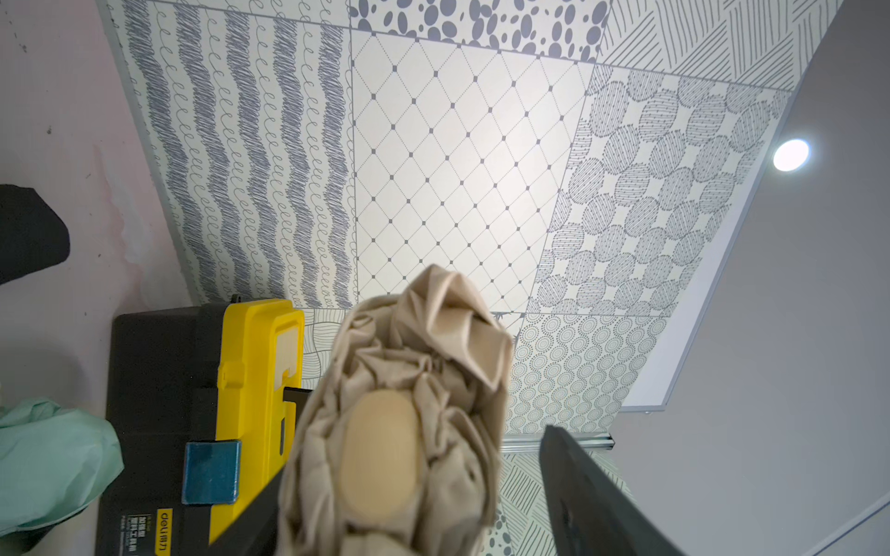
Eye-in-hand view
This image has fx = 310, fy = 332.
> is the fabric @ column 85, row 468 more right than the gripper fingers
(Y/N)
N.
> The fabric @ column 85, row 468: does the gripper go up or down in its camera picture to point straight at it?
Down.
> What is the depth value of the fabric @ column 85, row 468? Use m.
0.259 m.
